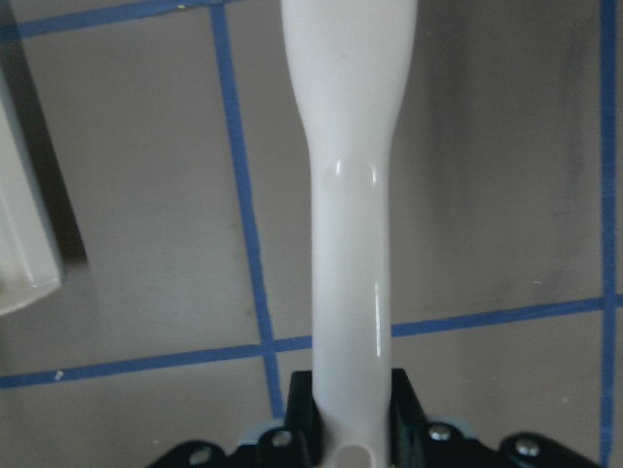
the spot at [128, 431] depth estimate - 34.4 cm.
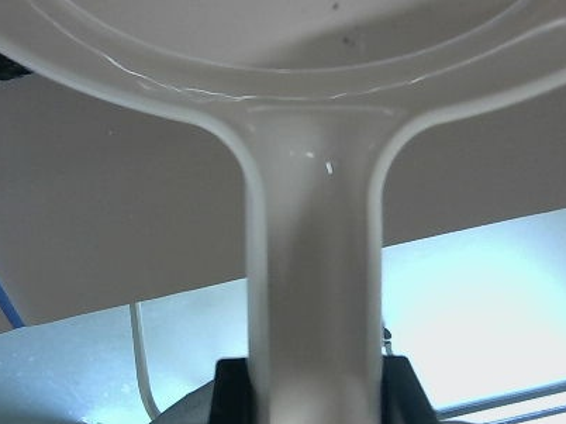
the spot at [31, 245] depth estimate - 47.7 cm.
